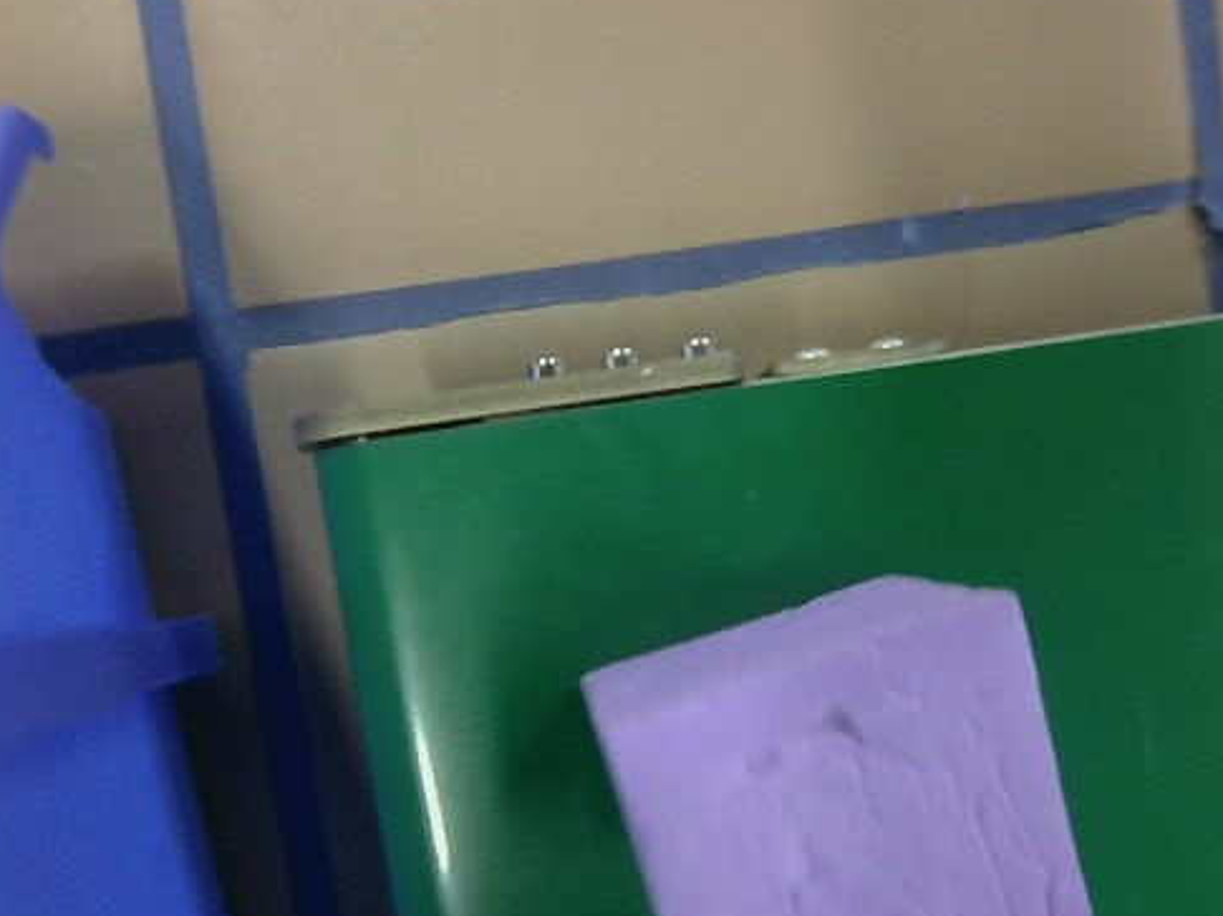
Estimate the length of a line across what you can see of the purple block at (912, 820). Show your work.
Real span ~ 6.0 cm
Opposite edges: (653, 900), (1058, 776)
Span in the image = sqrt((1058 - 653)**2 + (900 - 776)**2) = 424 px
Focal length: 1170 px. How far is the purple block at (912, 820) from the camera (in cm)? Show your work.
Distance = focal length * real span / span in the image = 1170 * 6.0 / 424 = 16.6 cm
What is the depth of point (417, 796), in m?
0.208
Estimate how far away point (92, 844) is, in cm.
20.4
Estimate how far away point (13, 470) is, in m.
0.209
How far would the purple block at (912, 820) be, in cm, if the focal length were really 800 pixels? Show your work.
Distance = focal length * real span / span in the image = 800 * 6.0 / 424 = 11.3 cm
